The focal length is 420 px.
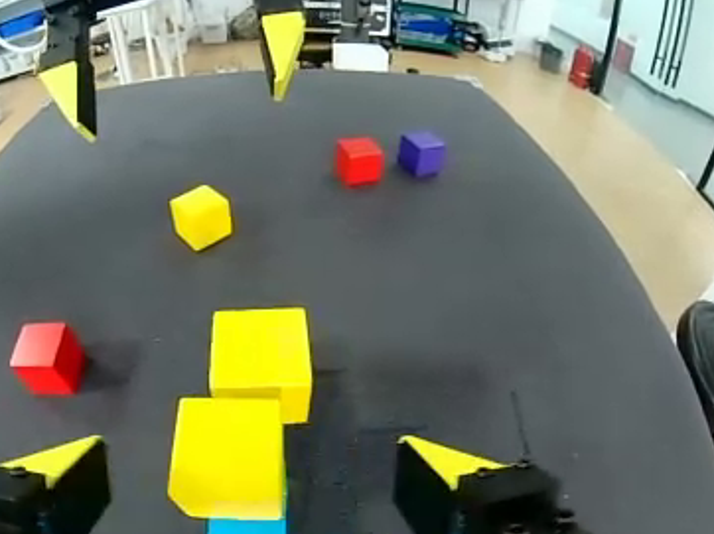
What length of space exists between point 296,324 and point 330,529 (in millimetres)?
104

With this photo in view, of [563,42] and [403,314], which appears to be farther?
[563,42]

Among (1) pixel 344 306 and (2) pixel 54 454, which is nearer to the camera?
(2) pixel 54 454

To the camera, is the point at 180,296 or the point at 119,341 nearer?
the point at 119,341

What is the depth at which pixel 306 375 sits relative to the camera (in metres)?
0.120

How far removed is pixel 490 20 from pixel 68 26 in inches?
185.11

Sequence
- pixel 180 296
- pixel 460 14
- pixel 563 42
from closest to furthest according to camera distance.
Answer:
1. pixel 180 296
2. pixel 460 14
3. pixel 563 42

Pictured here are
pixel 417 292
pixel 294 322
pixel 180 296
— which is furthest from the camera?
pixel 417 292

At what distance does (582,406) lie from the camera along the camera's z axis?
0.731 feet

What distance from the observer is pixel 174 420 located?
187mm

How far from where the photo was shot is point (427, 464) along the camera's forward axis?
9.0 cm

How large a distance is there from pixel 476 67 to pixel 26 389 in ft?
12.987

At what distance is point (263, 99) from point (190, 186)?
20.0 centimetres

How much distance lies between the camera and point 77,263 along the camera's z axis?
0.839 ft

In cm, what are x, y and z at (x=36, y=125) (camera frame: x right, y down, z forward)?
(-42.4, -21.1, 42.5)

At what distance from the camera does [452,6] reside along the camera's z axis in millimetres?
3560

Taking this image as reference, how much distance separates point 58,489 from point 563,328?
0.958 feet

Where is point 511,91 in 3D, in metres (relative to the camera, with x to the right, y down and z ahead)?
(1.327, -1.424, 3.056)

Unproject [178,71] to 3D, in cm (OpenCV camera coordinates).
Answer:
(-121.3, -145.3, 259.1)

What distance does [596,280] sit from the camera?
307 millimetres

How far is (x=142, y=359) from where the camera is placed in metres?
0.210

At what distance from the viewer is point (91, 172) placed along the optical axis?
0.342 m

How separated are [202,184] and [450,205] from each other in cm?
21.3
